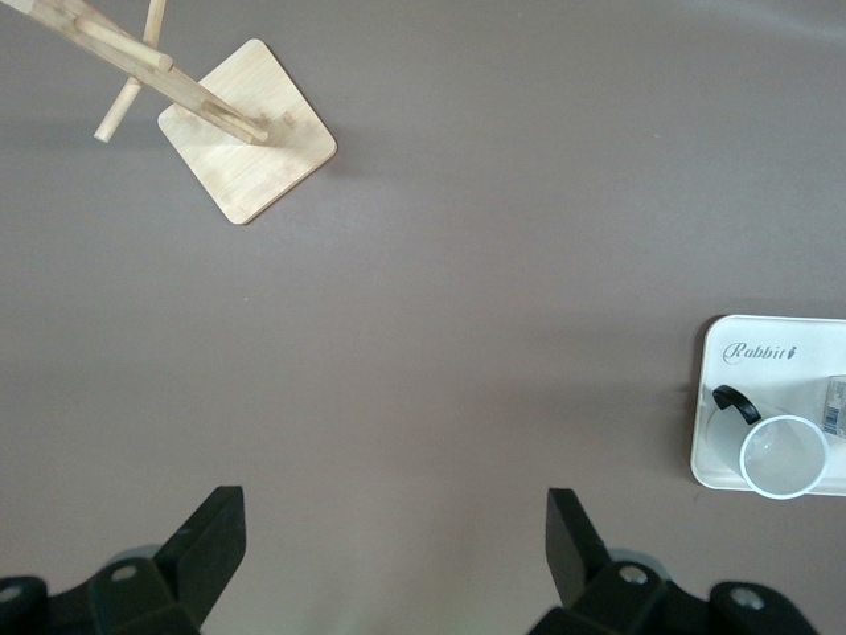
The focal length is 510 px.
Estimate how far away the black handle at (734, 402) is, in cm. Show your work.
Real size ≈ 5.9 cm
Edges: (712, 391), (760, 416)
Size in pixels = sqrt((760 - 712)^2 + (416 - 391)^2) = 54 px
Distance from the camera = focal length * real size / size in pixels = 510 * 5.9 / 54 = 55.7 cm
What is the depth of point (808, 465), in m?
0.58
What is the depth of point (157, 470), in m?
0.67
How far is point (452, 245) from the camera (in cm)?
62.5
